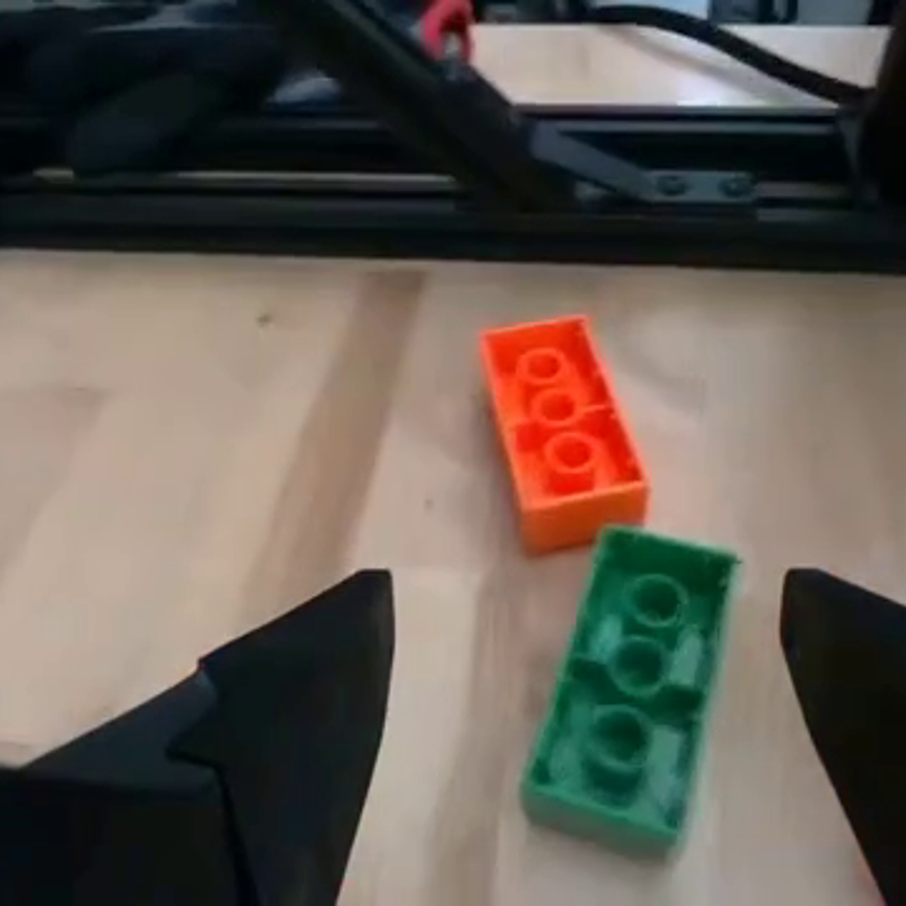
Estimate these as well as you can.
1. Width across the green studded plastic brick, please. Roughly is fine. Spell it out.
three centimetres
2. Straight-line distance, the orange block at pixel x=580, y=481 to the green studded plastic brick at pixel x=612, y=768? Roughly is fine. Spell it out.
seven centimetres
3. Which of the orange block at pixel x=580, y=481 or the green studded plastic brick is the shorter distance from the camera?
the green studded plastic brick
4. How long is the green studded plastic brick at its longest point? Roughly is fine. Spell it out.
seven centimetres
